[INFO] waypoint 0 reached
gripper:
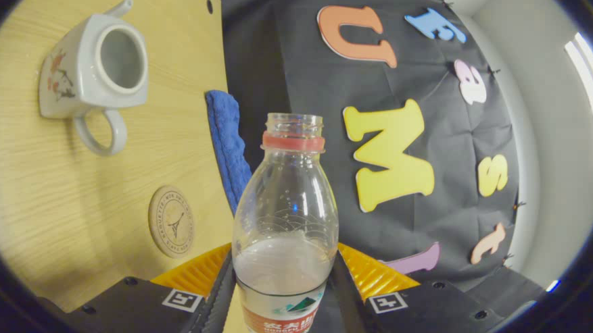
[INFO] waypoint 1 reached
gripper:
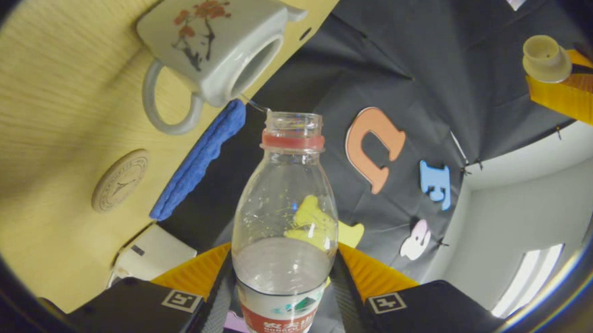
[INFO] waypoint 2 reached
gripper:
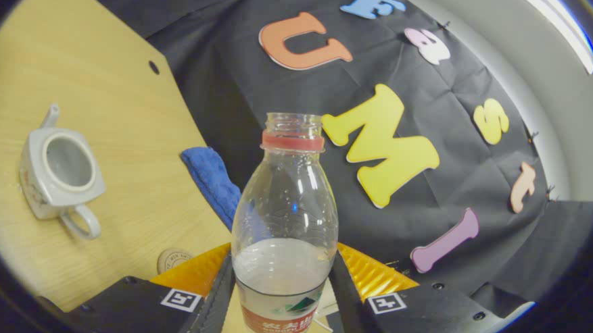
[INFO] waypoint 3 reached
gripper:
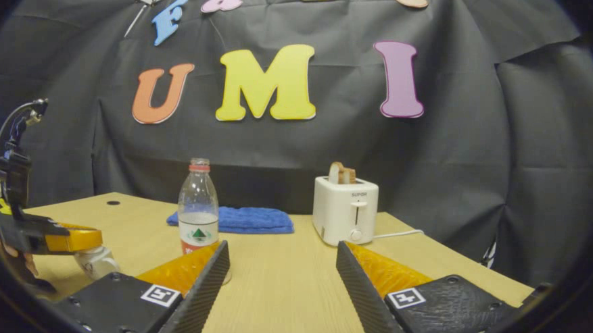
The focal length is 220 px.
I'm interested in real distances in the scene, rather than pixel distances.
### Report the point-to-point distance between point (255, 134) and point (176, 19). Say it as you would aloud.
ninety-three centimetres

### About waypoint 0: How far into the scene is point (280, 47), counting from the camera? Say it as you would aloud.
sixty-two centimetres

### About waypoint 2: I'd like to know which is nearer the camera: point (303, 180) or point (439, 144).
point (303, 180)

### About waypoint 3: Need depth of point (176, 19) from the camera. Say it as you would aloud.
seventy-seven centimetres

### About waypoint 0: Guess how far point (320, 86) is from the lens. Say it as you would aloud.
sixty-five centimetres

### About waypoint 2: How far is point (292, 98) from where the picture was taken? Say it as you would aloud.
sixty-six centimetres

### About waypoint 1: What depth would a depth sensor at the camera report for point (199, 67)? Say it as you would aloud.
six centimetres

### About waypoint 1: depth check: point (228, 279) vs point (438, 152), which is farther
point (438, 152)

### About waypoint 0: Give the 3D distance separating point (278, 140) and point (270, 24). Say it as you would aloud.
seventy-seven centimetres

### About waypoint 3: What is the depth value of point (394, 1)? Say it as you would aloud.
fifty-six centimetres

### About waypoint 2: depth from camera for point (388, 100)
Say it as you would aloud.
sixty-seven centimetres

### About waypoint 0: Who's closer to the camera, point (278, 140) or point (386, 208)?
point (278, 140)

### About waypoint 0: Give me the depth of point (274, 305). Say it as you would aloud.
ten centimetres

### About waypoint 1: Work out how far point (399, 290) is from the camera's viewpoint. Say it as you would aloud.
eight centimetres

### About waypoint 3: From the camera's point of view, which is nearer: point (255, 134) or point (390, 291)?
point (390, 291)

